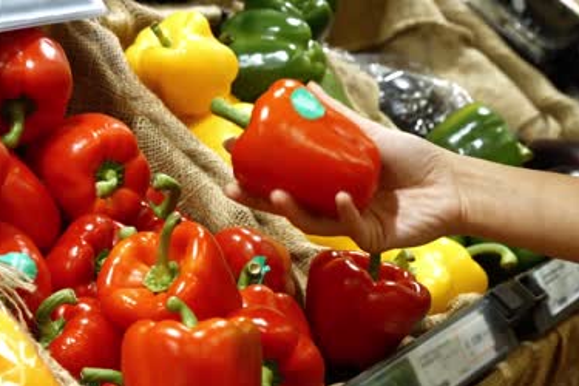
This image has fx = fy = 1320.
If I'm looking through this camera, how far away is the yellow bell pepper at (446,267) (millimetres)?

1024 mm

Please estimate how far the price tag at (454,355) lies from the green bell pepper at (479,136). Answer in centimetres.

34.0 cm

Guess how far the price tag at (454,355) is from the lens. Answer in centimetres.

90.8 cm

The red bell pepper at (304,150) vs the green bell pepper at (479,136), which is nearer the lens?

the red bell pepper

